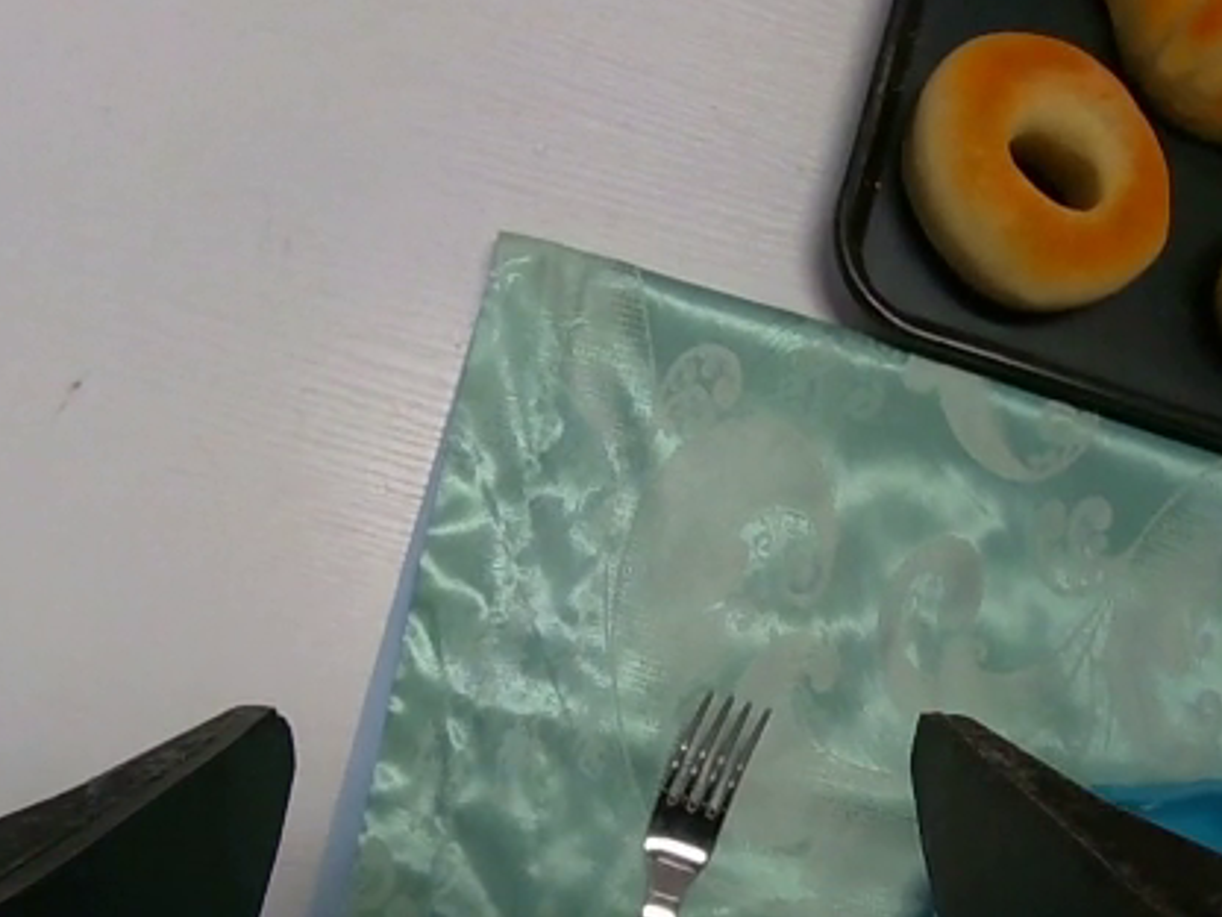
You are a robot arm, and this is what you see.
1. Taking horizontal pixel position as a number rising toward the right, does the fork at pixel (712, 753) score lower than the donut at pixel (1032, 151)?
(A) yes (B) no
A
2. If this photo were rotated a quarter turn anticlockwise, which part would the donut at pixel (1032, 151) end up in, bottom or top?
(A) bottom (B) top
B
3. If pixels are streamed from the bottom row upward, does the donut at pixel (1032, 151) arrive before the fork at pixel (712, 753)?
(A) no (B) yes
A
